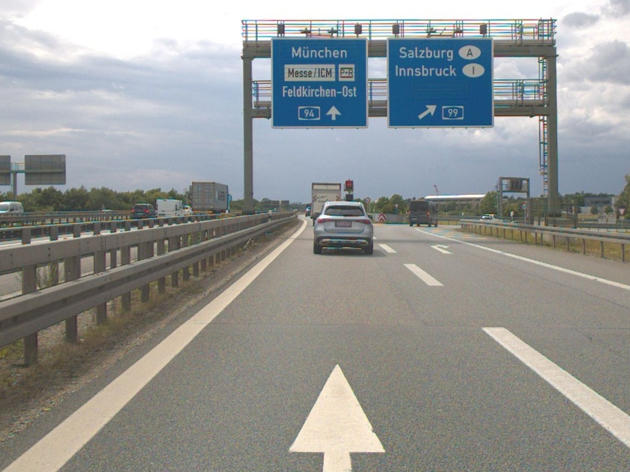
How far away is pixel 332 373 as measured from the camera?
772 cm

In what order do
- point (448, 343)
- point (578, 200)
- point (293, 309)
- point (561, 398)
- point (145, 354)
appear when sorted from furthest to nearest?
point (578, 200), point (293, 309), point (448, 343), point (145, 354), point (561, 398)

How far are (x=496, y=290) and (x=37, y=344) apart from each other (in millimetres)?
9216

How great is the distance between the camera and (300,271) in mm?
19901

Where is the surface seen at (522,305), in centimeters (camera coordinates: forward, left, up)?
(1312, -321, -103)

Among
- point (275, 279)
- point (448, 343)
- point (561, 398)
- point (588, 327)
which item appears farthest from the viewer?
point (275, 279)

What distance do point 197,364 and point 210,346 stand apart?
0.93m

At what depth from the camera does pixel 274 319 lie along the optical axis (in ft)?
37.4

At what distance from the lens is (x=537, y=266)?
22.5 metres

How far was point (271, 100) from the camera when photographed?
136ft

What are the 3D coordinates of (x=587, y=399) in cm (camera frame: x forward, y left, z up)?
(670, -215, -123)

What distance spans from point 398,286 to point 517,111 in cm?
2832

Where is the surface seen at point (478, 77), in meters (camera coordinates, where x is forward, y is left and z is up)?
(41.90, -8.10, 7.52)

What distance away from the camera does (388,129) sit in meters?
42.1

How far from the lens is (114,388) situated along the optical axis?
7.11m

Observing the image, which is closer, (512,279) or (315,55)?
(512,279)

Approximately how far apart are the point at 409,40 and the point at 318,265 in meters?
22.8

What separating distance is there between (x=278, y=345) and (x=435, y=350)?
1.68m

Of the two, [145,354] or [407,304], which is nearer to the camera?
[145,354]

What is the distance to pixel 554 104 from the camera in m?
42.3

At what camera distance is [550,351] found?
8.92 metres

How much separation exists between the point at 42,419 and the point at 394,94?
37132 millimetres

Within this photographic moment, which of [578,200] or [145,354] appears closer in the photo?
[145,354]
